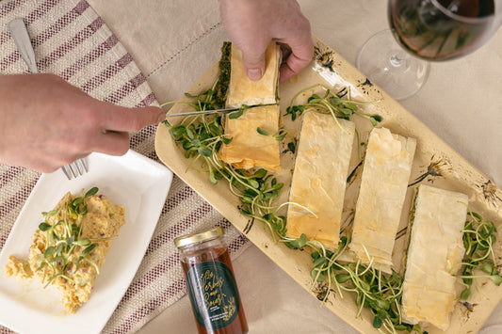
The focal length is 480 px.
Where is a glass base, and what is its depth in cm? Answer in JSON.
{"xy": [392, 66], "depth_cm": 55.6}
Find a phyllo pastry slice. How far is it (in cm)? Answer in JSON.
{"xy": [381, 196], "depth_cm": 52.3}
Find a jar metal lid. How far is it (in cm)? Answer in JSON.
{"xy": [199, 236], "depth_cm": 48.3}
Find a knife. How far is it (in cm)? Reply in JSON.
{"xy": [202, 112], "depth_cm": 50.2}
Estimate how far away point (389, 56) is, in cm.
55.8
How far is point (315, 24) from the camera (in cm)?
56.7
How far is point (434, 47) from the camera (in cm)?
39.3
